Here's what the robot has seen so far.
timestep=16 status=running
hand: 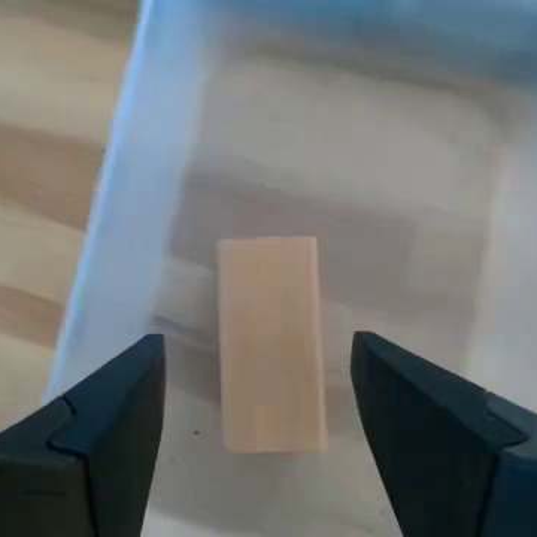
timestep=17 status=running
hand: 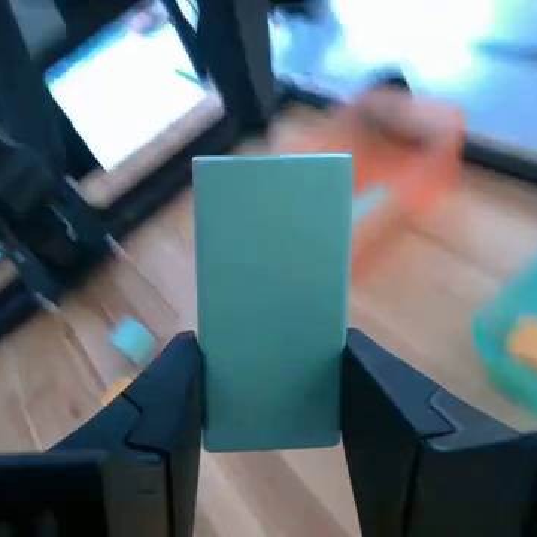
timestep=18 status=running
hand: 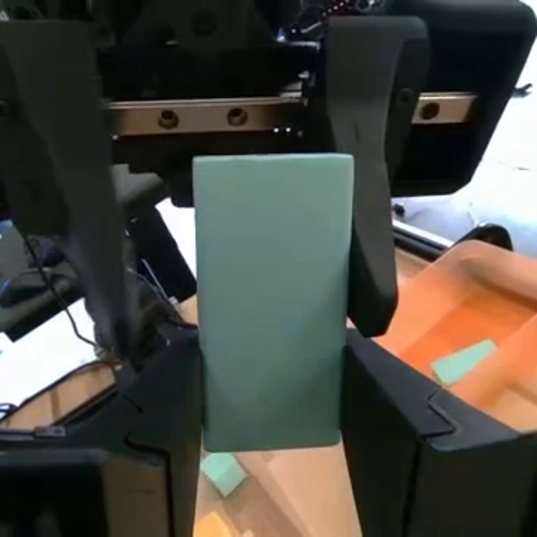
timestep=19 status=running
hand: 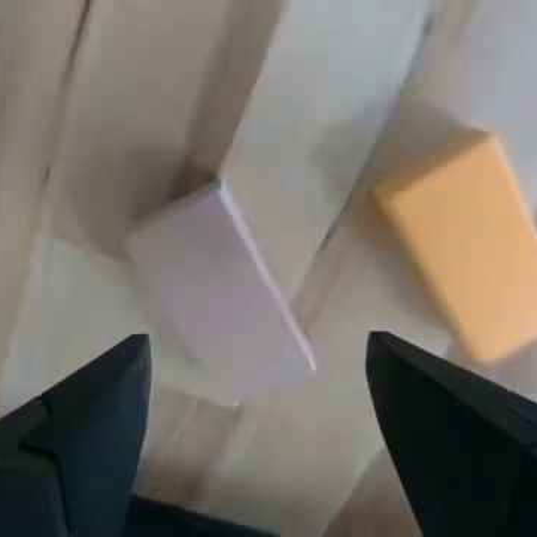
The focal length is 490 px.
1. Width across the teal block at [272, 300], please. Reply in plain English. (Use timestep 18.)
Close to 0.029 m.
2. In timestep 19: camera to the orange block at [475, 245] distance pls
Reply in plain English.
It's 0.132 m away.
